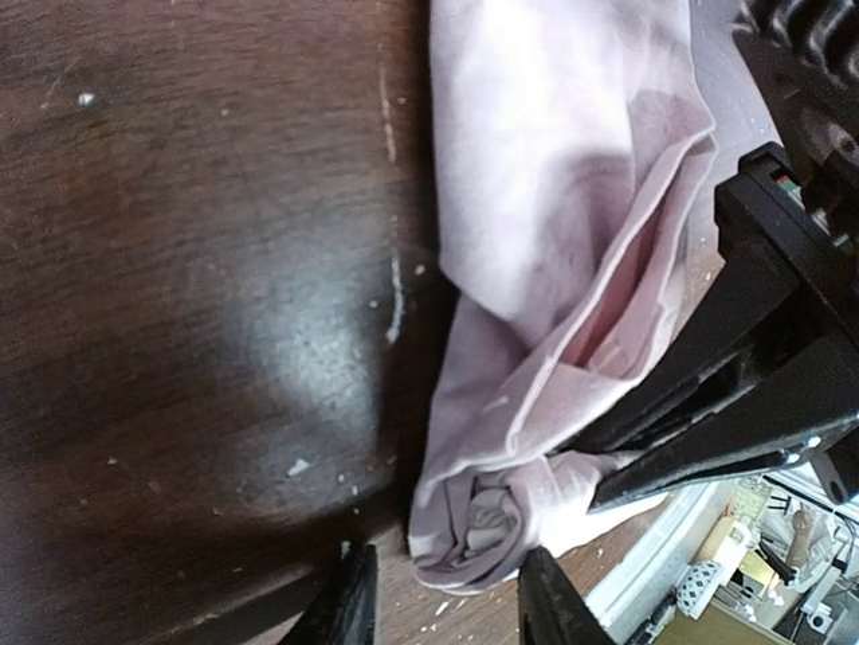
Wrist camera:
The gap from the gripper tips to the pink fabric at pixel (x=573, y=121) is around 3.9 inches.
